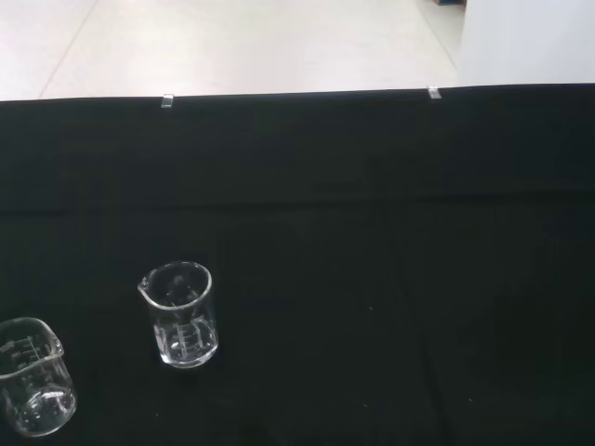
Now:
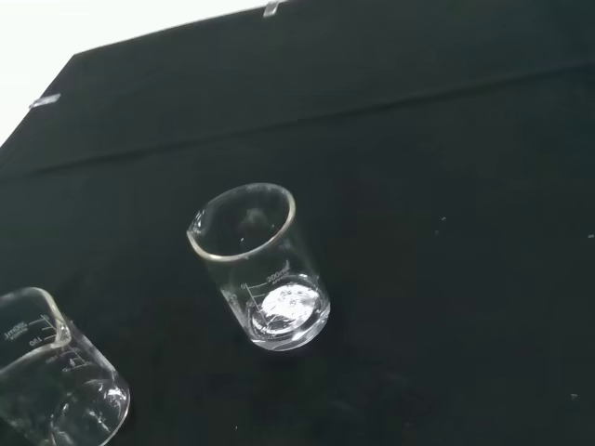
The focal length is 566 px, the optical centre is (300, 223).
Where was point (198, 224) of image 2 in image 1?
[144, 284]
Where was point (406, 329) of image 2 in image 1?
[265, 358]
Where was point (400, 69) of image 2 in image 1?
[267, 177]
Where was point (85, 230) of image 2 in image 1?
[18, 271]
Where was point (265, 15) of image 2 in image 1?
[162, 106]
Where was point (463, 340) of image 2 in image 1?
[298, 365]
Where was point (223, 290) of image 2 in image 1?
[156, 326]
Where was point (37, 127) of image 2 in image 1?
out of view
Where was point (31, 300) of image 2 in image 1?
[24, 326]
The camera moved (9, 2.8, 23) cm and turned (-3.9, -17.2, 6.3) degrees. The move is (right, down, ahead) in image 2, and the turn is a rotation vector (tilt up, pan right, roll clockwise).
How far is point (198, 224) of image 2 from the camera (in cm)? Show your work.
Same point in image 1: (144, 284)
Lens distortion: small
With the camera's turn undone = (144, 284) rotated by (3.9, 17.2, -6.3) degrees = (323, 251)
Shift in x = 323 - 198 = 125 px
Pixels from centre = 323 - 300 = 23 px
Depth = (focal length * move right - pixels from centre * move ahead) / shift = (566 * 9 - 23 * 23) / 125 = (5094 - 529) / 125 = 4565 / 125 = 36.5 cm
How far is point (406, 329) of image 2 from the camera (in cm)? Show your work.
Same point in image 1: (265, 358)
Lens distortion: small
With the camera's turn undone = (265, 358) rotated by (3.9, 17.2, -6.3) degrees = (450, 315)
Shift in x = 450 - 406 = 44 px
Pixels from centre = 450 - 300 = 150 px
Depth = (focal length * move right - pixels from centre * move ahead) / shift = (566 * 9 - 150 * 23) / 44 = (5094 - 3450) / 44 = 1644 / 44 = 37.4 cm
